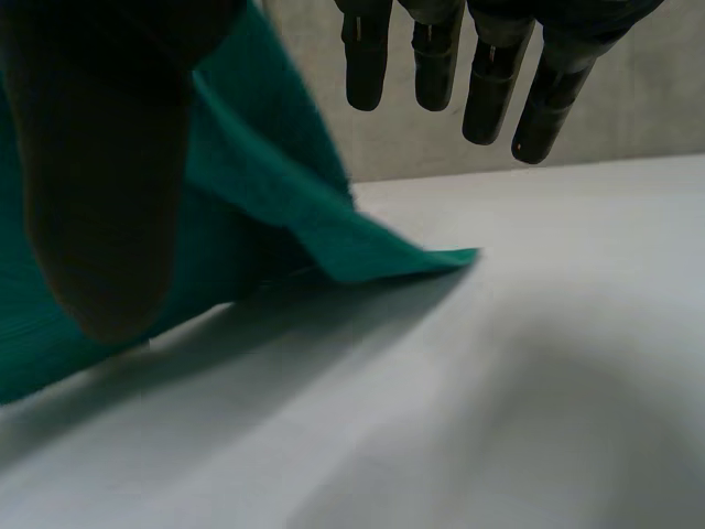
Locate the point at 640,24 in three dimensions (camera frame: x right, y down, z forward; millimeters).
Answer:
(329, -266, 484)

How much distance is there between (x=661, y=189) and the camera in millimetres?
417

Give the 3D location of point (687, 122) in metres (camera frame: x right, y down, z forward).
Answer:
(0.388, -0.158, 0.491)

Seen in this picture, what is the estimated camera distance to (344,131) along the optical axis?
81.6 cm

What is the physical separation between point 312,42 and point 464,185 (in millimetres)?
402

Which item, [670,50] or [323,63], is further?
[323,63]

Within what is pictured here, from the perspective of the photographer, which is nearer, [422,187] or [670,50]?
[670,50]

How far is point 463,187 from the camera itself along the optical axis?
1.985 ft

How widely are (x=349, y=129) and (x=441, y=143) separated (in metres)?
0.191

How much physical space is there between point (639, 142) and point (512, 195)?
0.177m

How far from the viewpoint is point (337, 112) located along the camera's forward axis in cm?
80.7

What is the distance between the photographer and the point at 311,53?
31.16 inches

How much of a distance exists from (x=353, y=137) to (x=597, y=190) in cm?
45.8

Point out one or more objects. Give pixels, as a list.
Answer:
- table (496, 386)
- towel (286, 198)

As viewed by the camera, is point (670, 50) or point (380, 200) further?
point (380, 200)

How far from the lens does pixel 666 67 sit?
484 millimetres

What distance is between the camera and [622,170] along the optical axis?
0.507 metres

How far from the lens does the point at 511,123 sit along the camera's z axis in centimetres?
61.5
